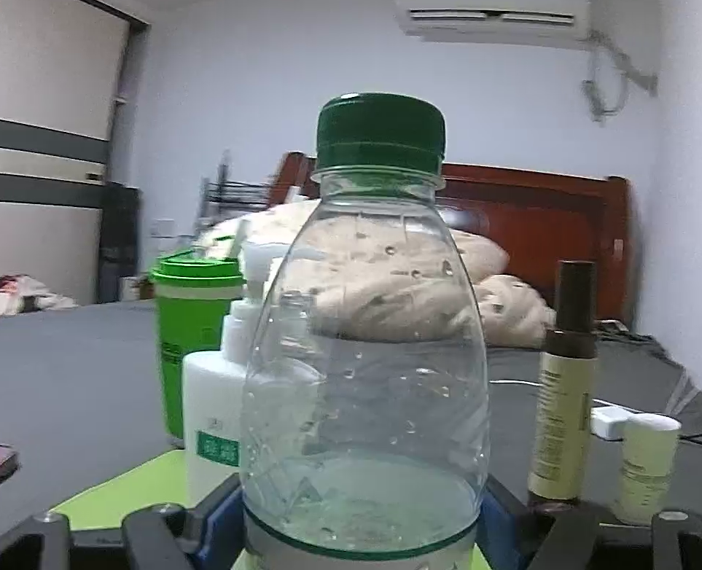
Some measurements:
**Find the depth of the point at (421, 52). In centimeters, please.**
~222.5 centimetres

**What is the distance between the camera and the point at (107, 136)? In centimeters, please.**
~263.0 centimetres

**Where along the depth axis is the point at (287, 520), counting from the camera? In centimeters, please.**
~10.5 centimetres

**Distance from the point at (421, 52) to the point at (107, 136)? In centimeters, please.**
~165.8 centimetres

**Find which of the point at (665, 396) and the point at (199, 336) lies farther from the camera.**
The point at (665, 396)

